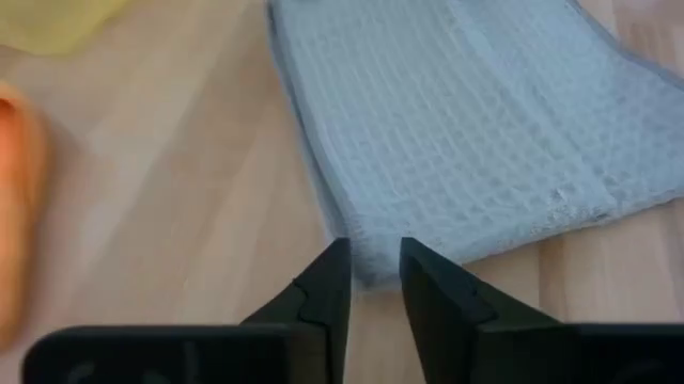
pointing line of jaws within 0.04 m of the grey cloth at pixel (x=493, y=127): no
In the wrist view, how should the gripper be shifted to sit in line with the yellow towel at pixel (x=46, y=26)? The move is 0.203 m left and 0.082 m up.
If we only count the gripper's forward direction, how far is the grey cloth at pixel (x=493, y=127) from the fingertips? About 0.067 m, forward only.
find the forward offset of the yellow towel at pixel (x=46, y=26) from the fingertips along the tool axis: The yellow towel at pixel (x=46, y=26): 0.147 m.
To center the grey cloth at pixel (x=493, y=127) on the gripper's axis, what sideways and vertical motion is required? The in-plane displacement from the gripper axis to the grey cloth at pixel (x=493, y=127) amounts to 0.059 m right and 0.030 m up.
